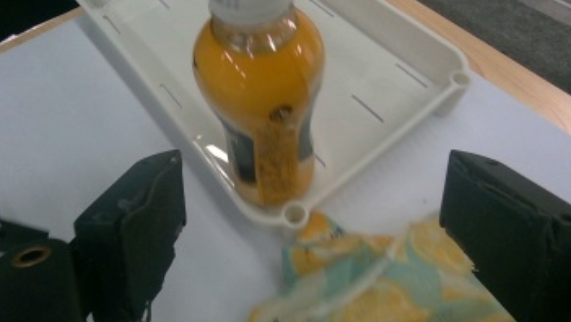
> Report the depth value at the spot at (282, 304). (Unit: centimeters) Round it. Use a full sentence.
The spot at (282, 304) is at a depth of 18 centimeters.
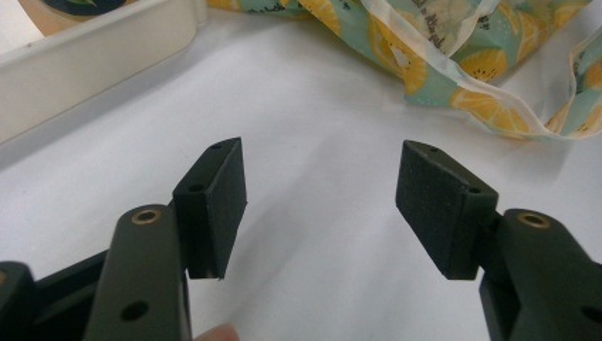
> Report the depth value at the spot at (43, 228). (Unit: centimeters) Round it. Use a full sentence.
The spot at (43, 228) is at a depth of 13 centimeters.
